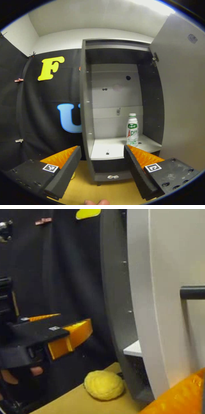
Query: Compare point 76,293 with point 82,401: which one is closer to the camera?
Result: Point 82,401.
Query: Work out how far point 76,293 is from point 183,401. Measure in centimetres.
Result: About 106.9 centimetres.
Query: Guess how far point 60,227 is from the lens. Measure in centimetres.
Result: About 113.2 centimetres.
